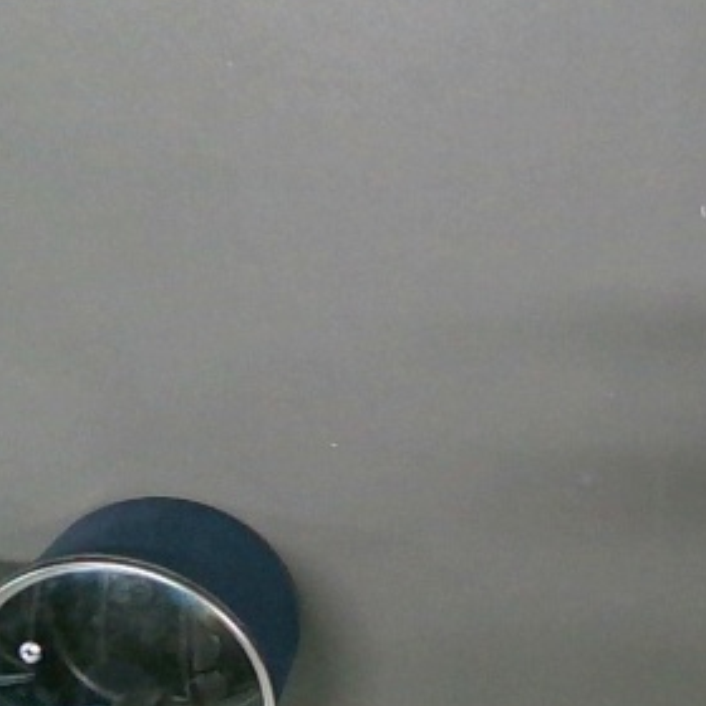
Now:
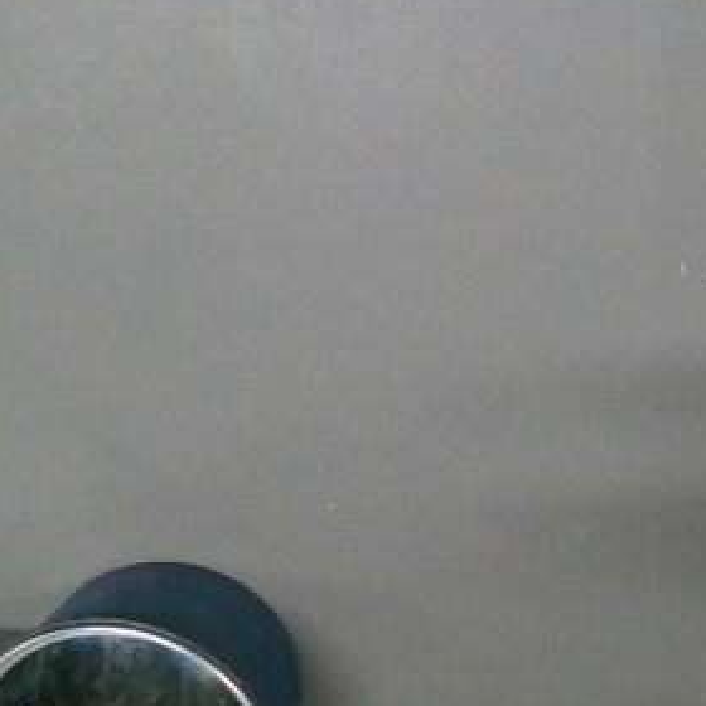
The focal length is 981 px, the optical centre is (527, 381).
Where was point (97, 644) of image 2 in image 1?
[94, 580]
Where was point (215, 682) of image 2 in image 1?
[214, 620]
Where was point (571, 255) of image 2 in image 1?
[587, 194]
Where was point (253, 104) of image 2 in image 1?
[259, 24]
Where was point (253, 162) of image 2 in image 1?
[259, 86]
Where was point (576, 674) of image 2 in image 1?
[577, 619]
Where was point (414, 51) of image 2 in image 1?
out of view
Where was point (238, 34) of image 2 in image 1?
out of view
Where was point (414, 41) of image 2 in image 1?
out of view
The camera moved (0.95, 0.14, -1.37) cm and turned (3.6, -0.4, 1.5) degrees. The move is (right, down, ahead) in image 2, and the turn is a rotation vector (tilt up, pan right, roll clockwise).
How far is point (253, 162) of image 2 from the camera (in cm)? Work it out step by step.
Same point in image 1: (259, 86)
Lens distortion: small
With the camera's turn undone = (259, 86) rotated by (-3.6, 0.4, -1.5) degrees = (264, 159)
Disparity in x = 264 - 253 = 11 px
Pixels from centre = 264 - 527 = -263 px
Depth = (focal length * move right - pixels from centre * move ahead) / disparity = (981 * 0.95 - (-263) * (-1.37)) / 11 = (931.95 - 360.31) / 11 = 571.64 / 11 = 52.0 cm
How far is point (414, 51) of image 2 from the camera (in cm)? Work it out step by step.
Same point in image 1: out of view, so can't triangulate
Depth ≈ 50.0 cm
